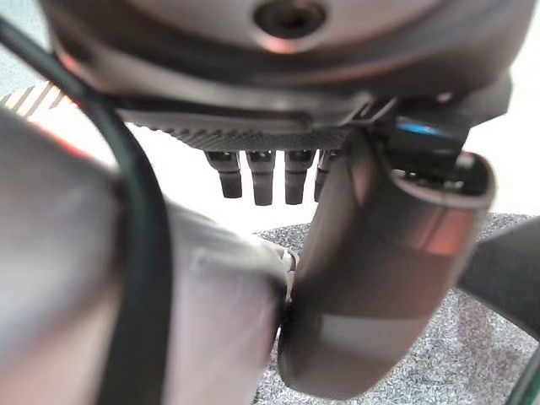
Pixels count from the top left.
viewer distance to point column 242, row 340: 8.3 cm
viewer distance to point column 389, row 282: 6.6 cm
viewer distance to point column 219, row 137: 7.8 cm
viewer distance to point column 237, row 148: 8.9 cm
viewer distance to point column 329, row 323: 8.0 cm
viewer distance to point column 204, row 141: 8.1 cm
